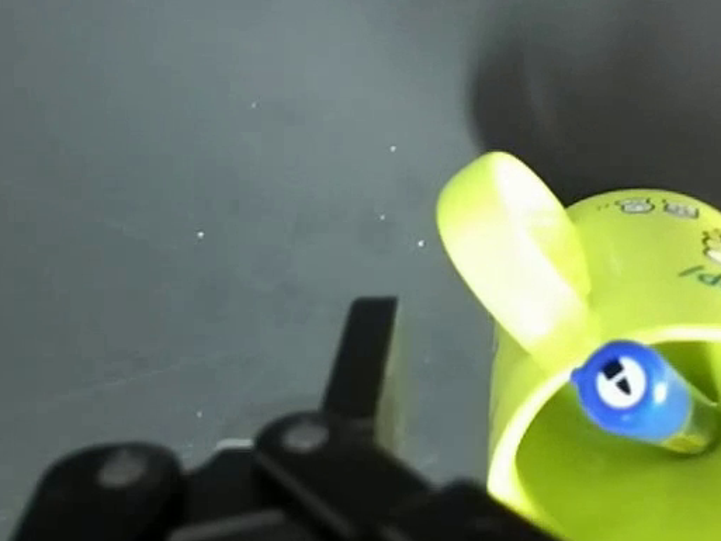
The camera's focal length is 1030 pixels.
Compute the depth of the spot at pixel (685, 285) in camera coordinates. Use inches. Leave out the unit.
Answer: 8.8
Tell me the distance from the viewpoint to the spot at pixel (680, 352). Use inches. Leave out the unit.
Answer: 11.6
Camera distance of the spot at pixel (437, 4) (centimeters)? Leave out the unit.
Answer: 27.8
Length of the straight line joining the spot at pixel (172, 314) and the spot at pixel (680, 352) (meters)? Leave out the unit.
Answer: 0.154
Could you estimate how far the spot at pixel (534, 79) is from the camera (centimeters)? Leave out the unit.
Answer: 28.3
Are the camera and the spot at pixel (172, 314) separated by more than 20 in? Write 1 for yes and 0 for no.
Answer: 0
